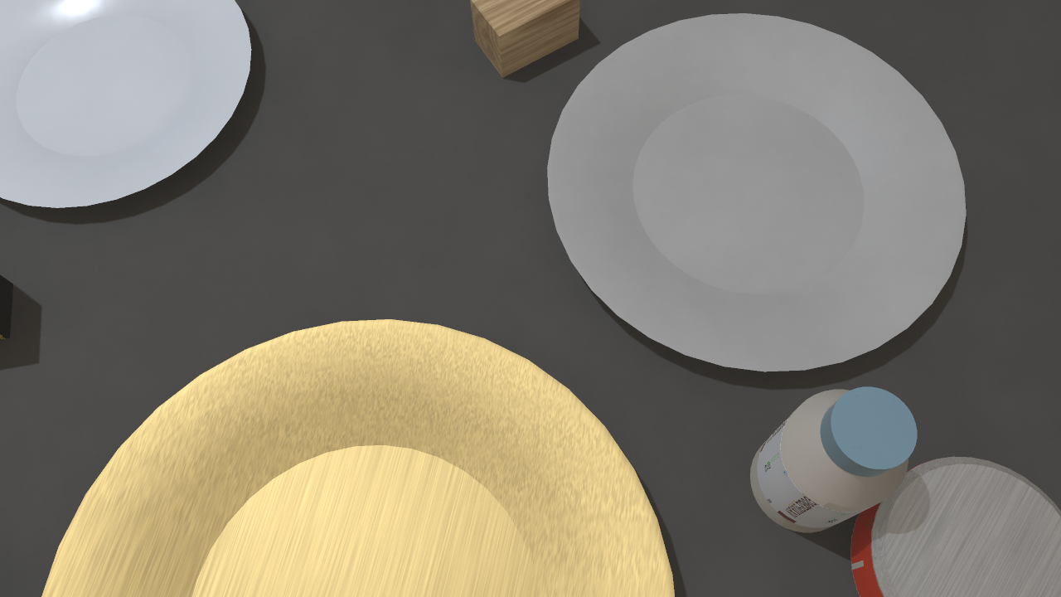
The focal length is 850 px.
Along the viewing direction, how far away is the bottle @ (834,458)? Tell me briefly. Somewhere near 30.6 cm.
Along the viewing direction, how far away is the surface at (218,65)? Tell me briefly. Somewhere near 47.6 cm.
Along the viewing direction, how far away is the plate @ (756,192)? Tell me briefly. Somewhere near 44.4 cm.
Along the viewing direction, how far away is the surface at (346,358)? Tell me briefly. Somewhere near 39.9 cm.
